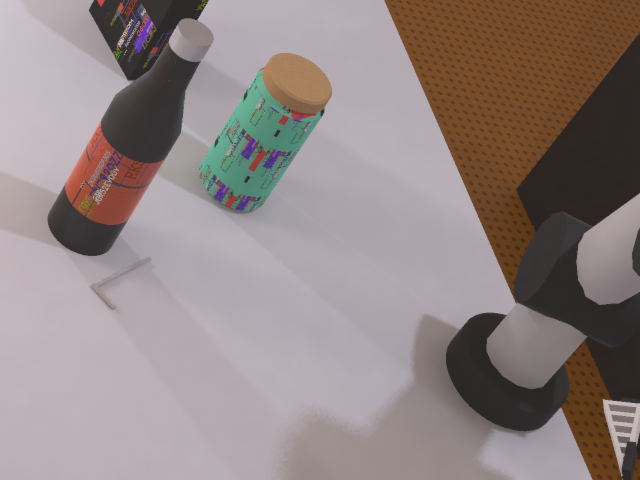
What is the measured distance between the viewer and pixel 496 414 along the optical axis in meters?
1.640

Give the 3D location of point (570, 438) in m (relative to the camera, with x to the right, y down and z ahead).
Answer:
(0.226, 0.179, 1.689)

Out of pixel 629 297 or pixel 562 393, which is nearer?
pixel 629 297

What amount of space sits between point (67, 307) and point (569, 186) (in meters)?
2.031

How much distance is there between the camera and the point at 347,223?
1.744 metres

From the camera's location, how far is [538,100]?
3809 millimetres

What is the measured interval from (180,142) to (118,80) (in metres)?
0.084

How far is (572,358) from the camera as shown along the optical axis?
328.6 centimetres

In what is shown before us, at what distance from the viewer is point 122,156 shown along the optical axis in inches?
58.07

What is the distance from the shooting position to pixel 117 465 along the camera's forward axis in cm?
141.3

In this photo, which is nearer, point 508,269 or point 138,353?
point 138,353

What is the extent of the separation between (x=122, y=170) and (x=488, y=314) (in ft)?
1.294

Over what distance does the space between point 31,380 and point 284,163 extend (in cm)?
33.6

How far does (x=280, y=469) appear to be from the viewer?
4.891 feet

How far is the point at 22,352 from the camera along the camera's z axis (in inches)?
56.84

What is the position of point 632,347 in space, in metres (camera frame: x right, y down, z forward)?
(0.539, 0.186, 3.223)

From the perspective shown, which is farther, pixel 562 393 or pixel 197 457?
pixel 562 393
